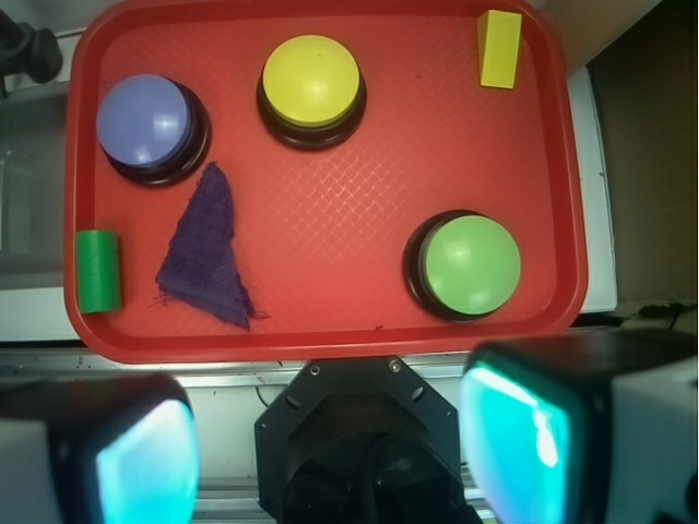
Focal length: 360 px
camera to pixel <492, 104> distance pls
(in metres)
0.293
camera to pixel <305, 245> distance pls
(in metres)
0.281
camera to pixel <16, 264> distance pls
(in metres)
0.282
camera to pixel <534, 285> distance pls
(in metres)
0.289
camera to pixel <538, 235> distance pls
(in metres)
0.291
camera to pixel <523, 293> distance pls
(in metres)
0.288
